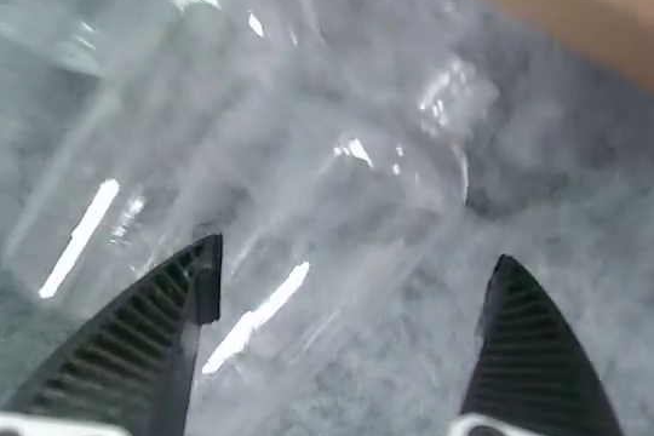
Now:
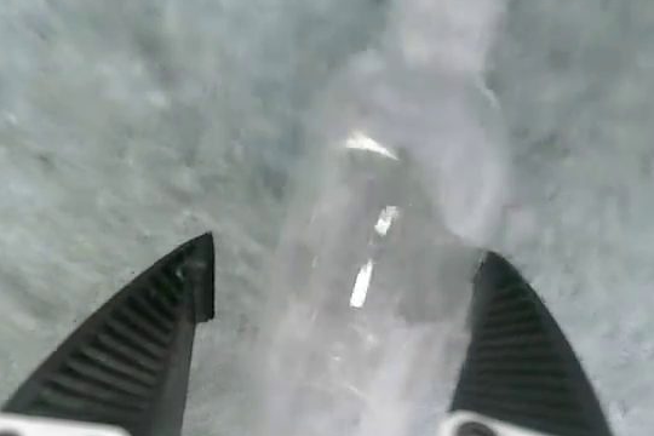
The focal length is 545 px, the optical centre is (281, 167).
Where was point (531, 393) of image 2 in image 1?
on the gripper
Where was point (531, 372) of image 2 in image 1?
on the gripper
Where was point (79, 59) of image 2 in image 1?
out of view
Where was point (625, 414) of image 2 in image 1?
out of view
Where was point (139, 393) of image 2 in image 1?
on the gripper
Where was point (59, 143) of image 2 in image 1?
out of view
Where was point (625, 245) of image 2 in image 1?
out of view
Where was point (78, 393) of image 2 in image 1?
on the gripper
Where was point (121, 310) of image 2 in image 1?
on the gripper
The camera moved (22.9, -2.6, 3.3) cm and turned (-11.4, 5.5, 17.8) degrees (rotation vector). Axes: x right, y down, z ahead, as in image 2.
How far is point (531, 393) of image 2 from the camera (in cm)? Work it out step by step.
In image 1: it moves with the camera, so can't triangulate
Depth by eye ≈ 8.1 cm
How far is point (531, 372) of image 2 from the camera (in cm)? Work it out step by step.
In image 1: it moves with the camera, so can't triangulate
Depth by eye ≈ 8.5 cm
